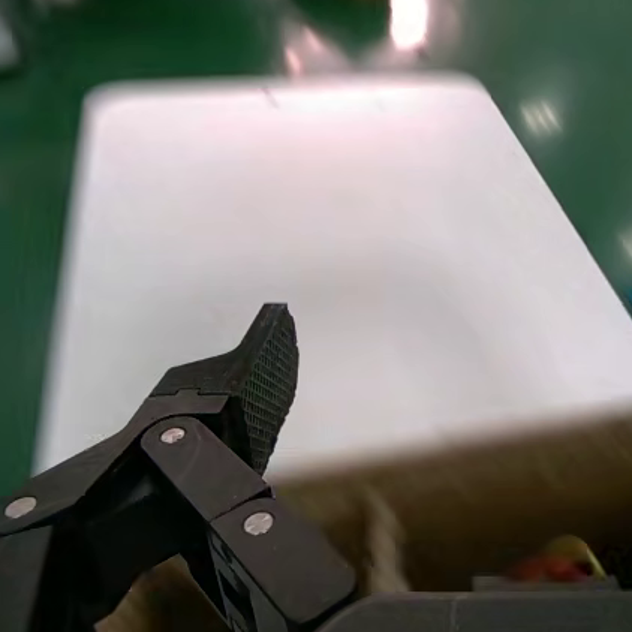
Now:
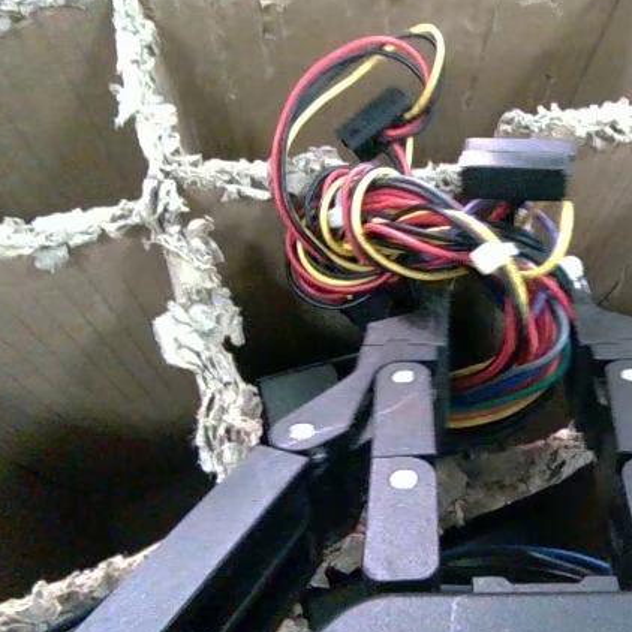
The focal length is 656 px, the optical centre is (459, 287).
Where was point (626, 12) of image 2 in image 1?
out of view
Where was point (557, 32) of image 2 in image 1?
out of view
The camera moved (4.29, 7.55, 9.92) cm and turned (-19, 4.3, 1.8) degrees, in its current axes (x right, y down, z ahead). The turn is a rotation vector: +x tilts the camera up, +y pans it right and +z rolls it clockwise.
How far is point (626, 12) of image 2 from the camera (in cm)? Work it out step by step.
Same point in image 1: out of view, so can't triangulate
Estimated depth ≈ 24.7 cm
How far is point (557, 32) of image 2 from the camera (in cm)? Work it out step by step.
Same point in image 1: out of view, so can't triangulate
Estimated depth ≈ 25.0 cm
